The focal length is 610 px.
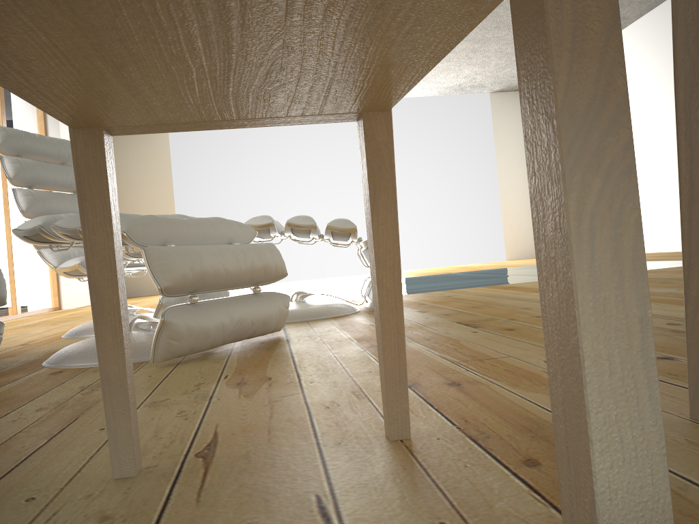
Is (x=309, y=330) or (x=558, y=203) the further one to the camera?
(x=309, y=330)

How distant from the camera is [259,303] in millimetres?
1804

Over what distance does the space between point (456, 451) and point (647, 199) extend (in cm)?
657

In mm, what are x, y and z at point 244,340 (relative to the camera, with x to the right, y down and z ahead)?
(-331, 304, 1911)

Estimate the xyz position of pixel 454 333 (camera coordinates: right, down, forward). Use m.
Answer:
(0.28, 0.24, 1.60)

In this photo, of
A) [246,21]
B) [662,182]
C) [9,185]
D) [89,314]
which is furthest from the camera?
[662,182]

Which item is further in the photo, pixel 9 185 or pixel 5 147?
pixel 9 185

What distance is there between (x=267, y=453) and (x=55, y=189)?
2602mm

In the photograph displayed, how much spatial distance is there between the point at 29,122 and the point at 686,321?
19.8 feet

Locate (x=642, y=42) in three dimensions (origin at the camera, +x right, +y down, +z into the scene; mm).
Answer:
(3048, -2093, 6291)

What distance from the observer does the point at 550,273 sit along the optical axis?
0.32 metres

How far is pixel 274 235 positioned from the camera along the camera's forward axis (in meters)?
2.44

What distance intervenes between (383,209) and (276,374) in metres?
0.66

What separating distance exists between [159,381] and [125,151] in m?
7.40

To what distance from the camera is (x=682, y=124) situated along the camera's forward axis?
68 cm

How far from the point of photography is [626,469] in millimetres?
294

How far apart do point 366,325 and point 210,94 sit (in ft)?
4.91

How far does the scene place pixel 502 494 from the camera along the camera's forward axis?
0.54 m

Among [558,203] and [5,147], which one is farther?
[5,147]

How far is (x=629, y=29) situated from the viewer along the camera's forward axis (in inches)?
256

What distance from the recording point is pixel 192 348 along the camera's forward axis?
1544mm

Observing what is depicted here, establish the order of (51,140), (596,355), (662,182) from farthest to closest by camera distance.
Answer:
1. (662,182)
2. (51,140)
3. (596,355)

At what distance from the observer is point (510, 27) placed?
20.4ft
